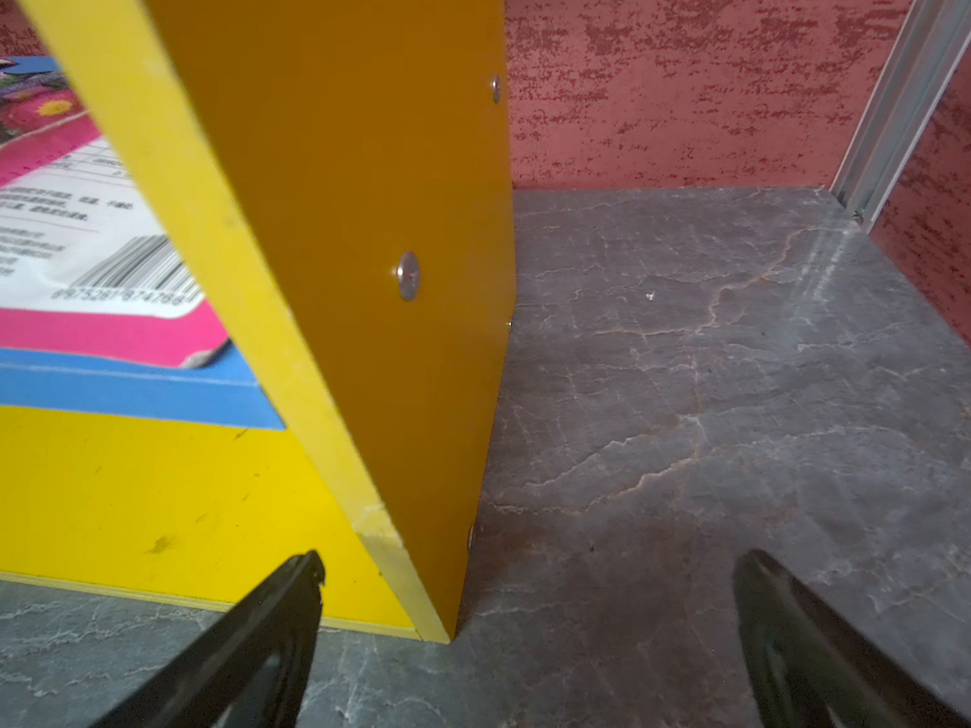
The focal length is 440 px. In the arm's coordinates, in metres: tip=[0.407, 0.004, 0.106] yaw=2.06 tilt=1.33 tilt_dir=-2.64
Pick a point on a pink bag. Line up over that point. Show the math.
Pink bag: pixel (41, 267)
Where the gripper would land: (536, 694)
Gap right in the picture ≈ -0.098 m
Gap up in the picture ≈ 0.037 m
Picture right, in the arm's axes = (cos(yaw), sin(yaw)) = (cos(2.06), sin(2.06)) = (-0.470, 0.883)
Picture up, in the arm's axes = (-sin(yaw), cos(yaw)) = (-0.883, -0.470)
Move = gap right × picture right + gap up × picture up = -0.098 × (-0.470, 0.883) + 0.037 × (-0.883, -0.470) = (0.013, -0.104) m
Goal = tip + move = (0.407, 0.004) + (0.013, -0.104) = (0.420, -0.100) m
Length of the move = √(0.013² + (-0.104)²) = 0.105 m
Already lined up (within 0.02 m)? 0.105 ≥ 0.02, so no
